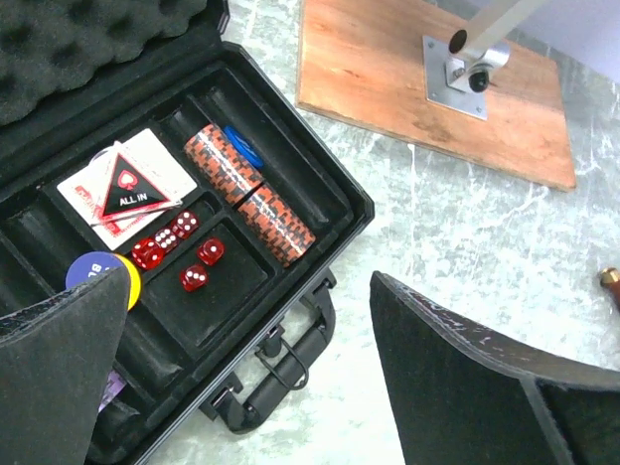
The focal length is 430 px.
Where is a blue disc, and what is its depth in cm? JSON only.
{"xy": [232, 134], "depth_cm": 39.4}
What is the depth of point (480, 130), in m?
0.557
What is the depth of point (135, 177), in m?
0.335
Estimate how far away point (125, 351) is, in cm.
32.5
